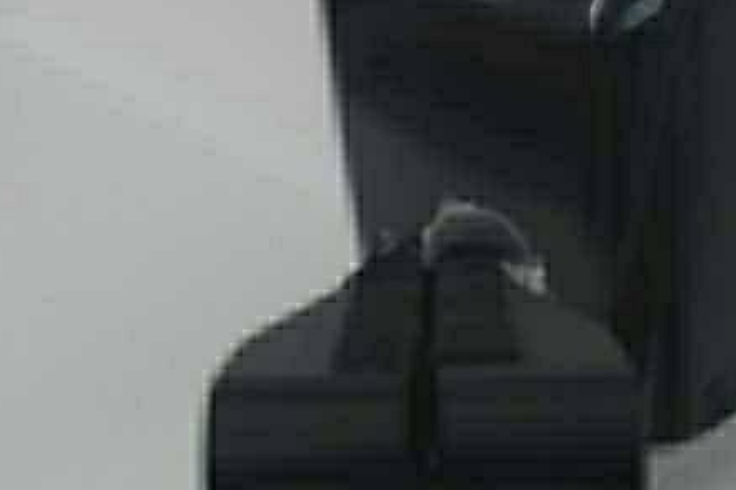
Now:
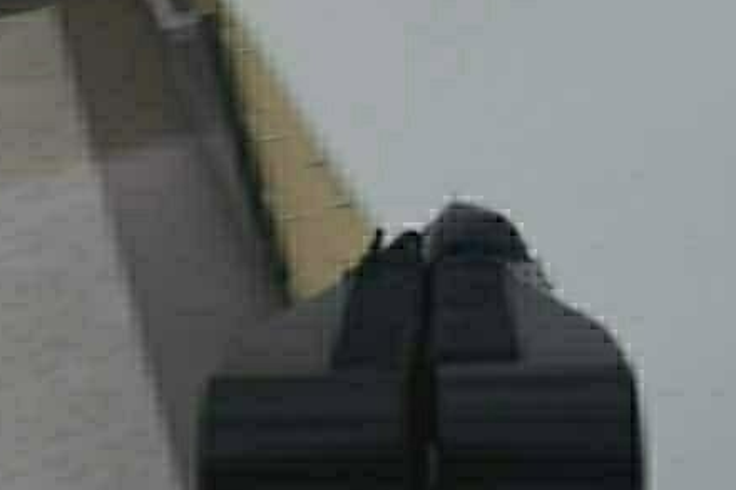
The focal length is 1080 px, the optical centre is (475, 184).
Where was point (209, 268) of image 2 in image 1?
out of view
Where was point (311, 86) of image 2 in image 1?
out of view
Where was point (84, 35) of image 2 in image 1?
out of view
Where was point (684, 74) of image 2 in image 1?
[91, 239]
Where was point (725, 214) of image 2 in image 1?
[99, 376]
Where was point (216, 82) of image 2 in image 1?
out of view
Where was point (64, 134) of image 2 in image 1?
out of view
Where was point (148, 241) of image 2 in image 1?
out of view
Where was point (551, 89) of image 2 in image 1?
out of view
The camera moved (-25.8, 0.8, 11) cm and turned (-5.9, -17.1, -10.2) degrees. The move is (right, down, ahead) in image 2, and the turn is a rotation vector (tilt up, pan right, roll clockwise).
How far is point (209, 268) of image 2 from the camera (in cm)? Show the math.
Match in image 1: out of view, so can't triangulate
Depth by eye: about 214.6 cm
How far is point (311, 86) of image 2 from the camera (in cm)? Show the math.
Match in image 1: out of view, so can't triangulate
Depth by eye: about 114.5 cm
